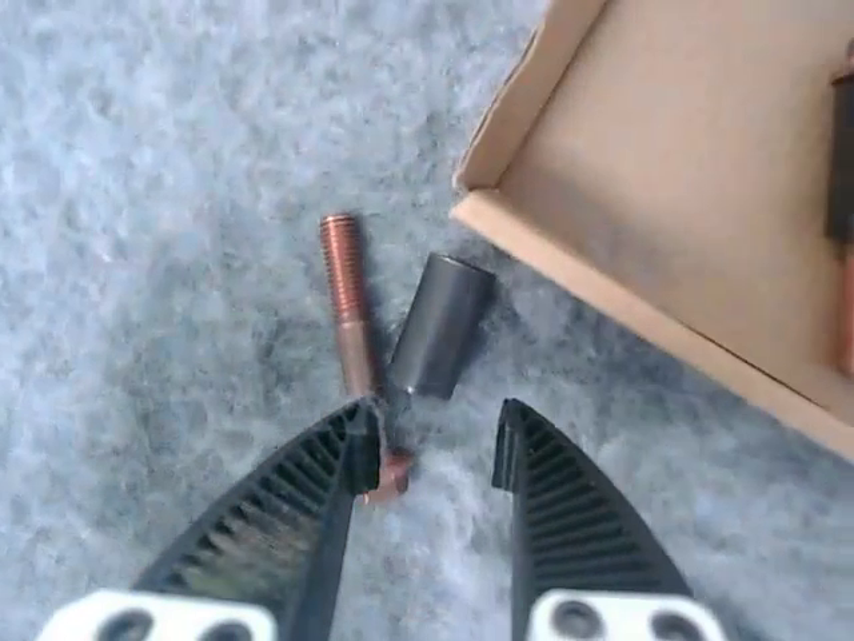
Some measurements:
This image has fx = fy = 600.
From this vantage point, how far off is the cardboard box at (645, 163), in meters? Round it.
0.16 meters.
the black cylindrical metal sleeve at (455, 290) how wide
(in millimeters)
18 millimeters.
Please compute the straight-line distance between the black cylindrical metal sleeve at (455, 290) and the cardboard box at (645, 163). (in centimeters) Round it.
6 centimeters.
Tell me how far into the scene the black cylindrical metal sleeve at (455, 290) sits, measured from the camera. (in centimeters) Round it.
15 centimeters.
